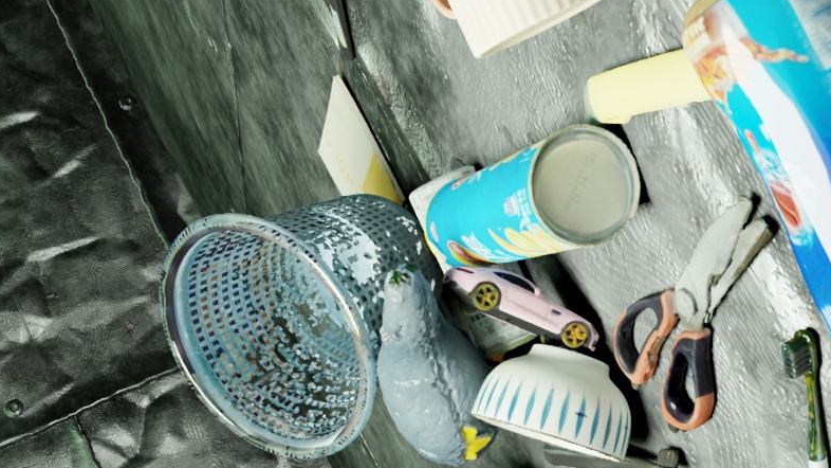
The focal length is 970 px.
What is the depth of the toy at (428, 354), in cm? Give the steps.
Opposite edges: (383, 285), (484, 449)
Real size across the view ≈ 15.9 cm
Apparent size = √((484 − 383)² + (449 − 285)²) = 193 px
Distance = focal length × real size ÷ apparent size = 970 × 15.9 ÷ 193 = 79.9 cm
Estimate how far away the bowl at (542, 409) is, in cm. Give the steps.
Opposite edges: (482, 383), (630, 433)
Real size across the view ≈ 11.5 cm
Apparent size = √((630 − 482)² + (433 − 383)²) = 156 px
Distance = focal length × real size ÷ apparent size = 970 × 11.5 ÷ 156 = 71.5 cm
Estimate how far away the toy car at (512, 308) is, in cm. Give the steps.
Opposite edges: (443, 276), (598, 333)
Real size across the view ≈ 11.9 cm
Apparent size = √((598 − 443)² + (333 − 276)²) = 165 px
Distance = focal length × real size ÷ apparent size = 970 × 11.9 ÷ 165 = 70.0 cm
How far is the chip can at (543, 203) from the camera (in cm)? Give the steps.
Opposite edges: (434, 253), (635, 159)
Real size across the view ≈ 14.7 cm
Apparent size = √((635 − 434)² + (253 − 159)²) = 222 px
Distance = focal length × real size ÷ apparent size = 970 × 14.7 ÷ 222 = 64.2 cm
